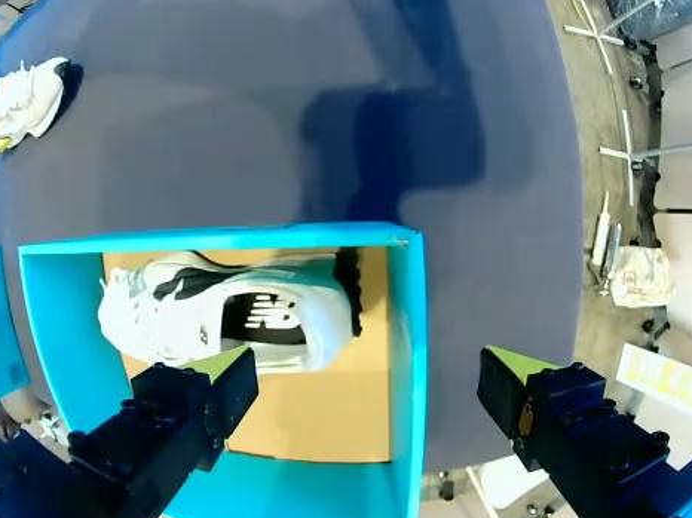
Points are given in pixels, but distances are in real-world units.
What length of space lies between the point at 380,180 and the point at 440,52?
0.160 meters

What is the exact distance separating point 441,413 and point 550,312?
17.5cm

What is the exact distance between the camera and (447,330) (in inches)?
12.40

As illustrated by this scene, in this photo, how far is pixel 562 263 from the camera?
29.9cm

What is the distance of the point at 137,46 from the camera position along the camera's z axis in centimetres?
28.3

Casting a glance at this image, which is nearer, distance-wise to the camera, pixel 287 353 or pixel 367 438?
pixel 287 353

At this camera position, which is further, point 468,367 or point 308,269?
point 468,367

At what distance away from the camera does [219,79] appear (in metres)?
0.287

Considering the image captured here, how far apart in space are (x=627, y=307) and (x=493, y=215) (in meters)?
1.499

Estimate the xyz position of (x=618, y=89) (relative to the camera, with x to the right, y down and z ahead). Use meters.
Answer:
(1.316, -0.798, 0.916)

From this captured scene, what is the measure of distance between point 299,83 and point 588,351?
5.217 ft

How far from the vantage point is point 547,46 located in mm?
261

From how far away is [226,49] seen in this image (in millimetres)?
282

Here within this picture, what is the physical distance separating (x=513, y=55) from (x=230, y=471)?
608mm

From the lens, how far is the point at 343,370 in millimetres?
320

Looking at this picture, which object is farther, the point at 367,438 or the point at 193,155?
the point at 367,438

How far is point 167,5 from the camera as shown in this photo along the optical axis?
0.272m

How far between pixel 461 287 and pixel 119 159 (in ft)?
1.415

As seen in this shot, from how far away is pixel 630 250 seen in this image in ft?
3.112

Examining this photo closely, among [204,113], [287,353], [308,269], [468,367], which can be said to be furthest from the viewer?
[468,367]

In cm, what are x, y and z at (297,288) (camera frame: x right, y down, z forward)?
(-3.3, 2.0, 21.2)

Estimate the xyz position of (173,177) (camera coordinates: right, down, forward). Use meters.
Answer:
(-0.195, -0.086, 0.305)

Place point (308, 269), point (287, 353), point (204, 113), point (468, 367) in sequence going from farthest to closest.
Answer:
point (468, 367) → point (204, 113) → point (308, 269) → point (287, 353)
